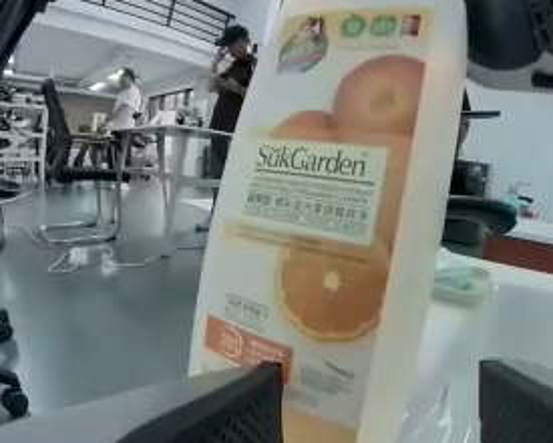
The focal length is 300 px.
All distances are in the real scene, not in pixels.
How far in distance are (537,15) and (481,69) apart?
0.147 feet

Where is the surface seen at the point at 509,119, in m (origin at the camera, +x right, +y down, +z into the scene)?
(2.479, -1.168, 2.553)

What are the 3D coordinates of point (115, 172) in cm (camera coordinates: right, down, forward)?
(-108.5, -31.5, 206.4)

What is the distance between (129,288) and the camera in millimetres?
1422

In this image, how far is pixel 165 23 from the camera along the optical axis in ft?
17.13

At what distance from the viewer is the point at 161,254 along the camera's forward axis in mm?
1889

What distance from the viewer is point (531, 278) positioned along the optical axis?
352 millimetres

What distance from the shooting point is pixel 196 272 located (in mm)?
1668

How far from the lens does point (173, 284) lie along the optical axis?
1.50 meters

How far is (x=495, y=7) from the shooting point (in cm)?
11.7

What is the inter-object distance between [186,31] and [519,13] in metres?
6.73

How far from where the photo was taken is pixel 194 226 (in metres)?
2.65

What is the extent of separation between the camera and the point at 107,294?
133.6 centimetres

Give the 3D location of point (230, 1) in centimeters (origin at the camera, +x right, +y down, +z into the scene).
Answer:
(-127.0, -461.4, 590.4)
